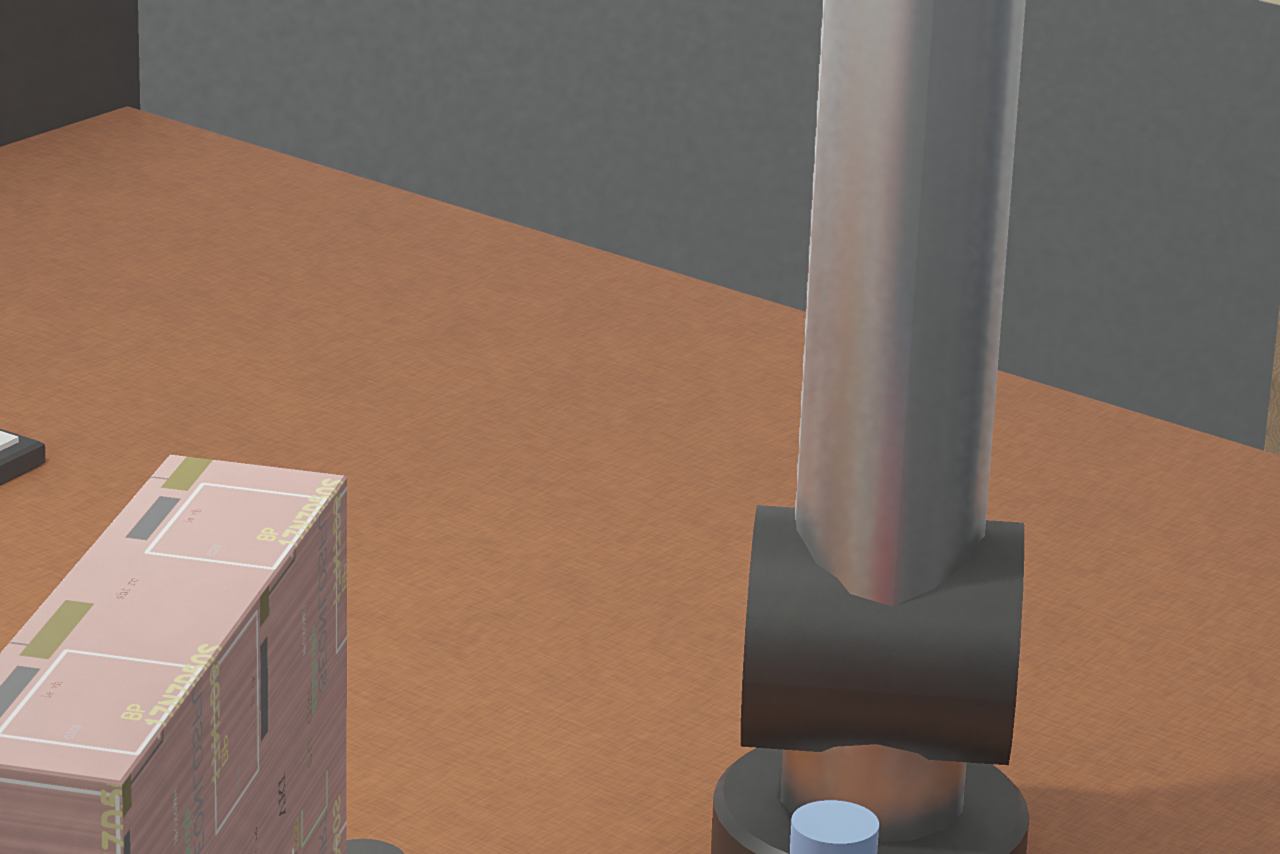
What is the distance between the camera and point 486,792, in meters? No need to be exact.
1.6
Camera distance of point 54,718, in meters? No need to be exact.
1.0
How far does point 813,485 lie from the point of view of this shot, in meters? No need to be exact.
1.5
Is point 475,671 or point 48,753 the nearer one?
point 48,753
